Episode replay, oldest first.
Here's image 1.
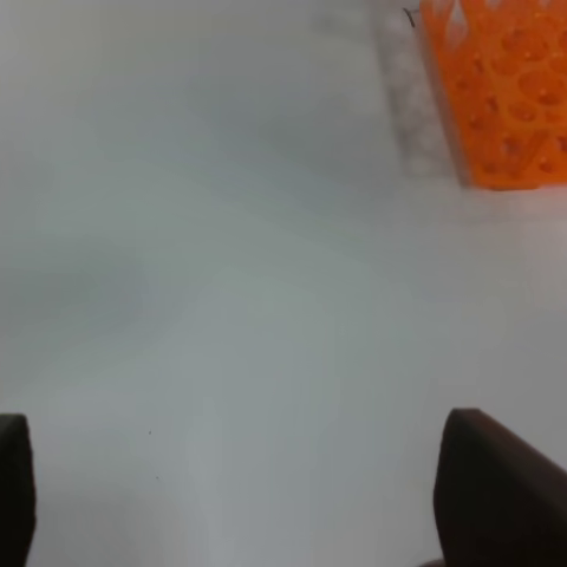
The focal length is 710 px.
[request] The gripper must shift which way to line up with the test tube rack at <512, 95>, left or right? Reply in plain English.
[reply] Pretty sure it's right.
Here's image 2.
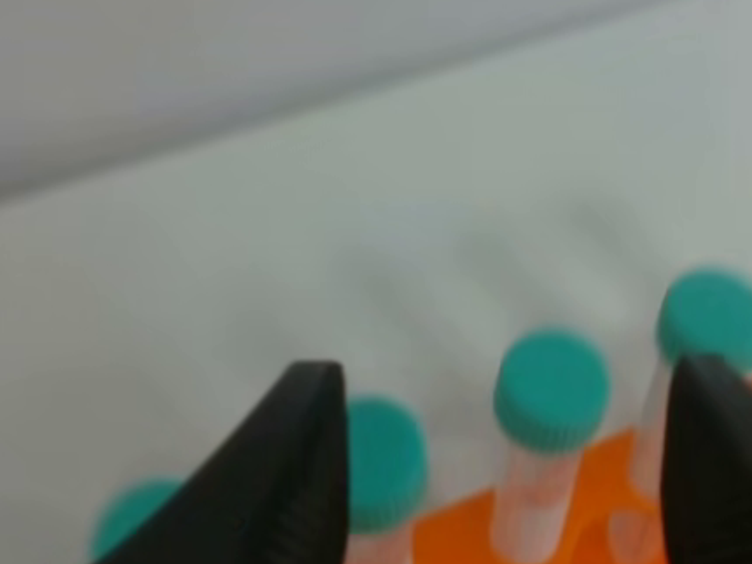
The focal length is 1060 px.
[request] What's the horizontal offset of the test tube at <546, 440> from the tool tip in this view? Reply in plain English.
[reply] Just about 0.9 cm to the right.
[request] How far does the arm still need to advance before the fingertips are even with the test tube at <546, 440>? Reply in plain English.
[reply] 5.6 cm ahead.
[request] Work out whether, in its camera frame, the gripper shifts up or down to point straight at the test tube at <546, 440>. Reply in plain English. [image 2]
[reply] Go down to aim at the test tube at <546, 440>.
